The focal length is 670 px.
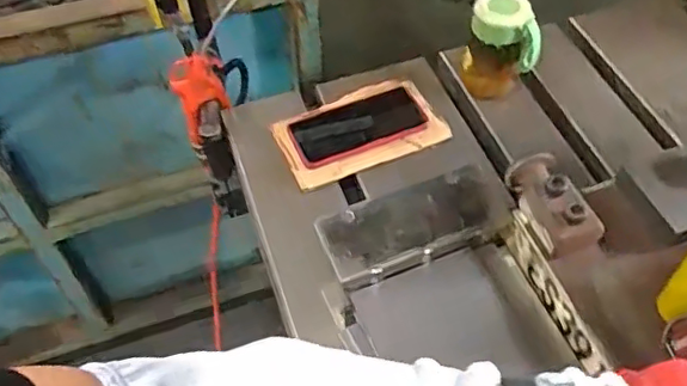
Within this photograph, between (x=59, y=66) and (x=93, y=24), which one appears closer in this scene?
(x=93, y=24)

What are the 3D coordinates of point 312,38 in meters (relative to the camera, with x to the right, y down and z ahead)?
(-0.056, -0.275, 1.200)

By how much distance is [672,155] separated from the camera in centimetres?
60.4

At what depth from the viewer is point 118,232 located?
1573mm

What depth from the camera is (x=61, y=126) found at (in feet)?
3.986

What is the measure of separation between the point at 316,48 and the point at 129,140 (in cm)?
39.1

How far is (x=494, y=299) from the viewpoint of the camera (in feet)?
2.009

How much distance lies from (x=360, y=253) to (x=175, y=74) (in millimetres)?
403

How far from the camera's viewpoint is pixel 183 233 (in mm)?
1604

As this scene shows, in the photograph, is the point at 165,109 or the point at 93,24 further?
the point at 165,109

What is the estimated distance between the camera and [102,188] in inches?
51.75

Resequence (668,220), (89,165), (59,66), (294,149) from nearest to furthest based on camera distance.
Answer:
1. (668,220)
2. (294,149)
3. (59,66)
4. (89,165)

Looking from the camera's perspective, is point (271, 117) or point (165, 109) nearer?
point (271, 117)

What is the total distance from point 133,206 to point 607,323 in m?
1.026

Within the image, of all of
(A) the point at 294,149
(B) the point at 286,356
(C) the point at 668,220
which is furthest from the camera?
(A) the point at 294,149

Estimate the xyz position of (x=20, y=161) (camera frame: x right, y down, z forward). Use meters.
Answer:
(-0.600, -0.057, 1.240)

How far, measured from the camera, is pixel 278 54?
48.63 inches

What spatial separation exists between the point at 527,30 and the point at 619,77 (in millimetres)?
185

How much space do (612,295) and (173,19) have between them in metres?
0.623

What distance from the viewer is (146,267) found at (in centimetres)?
165.9

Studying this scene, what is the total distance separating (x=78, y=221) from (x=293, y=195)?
0.636 m

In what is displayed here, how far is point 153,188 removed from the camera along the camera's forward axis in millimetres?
1334

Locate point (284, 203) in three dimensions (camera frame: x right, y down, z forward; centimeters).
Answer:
(-7.8, 1.5, 89.2)
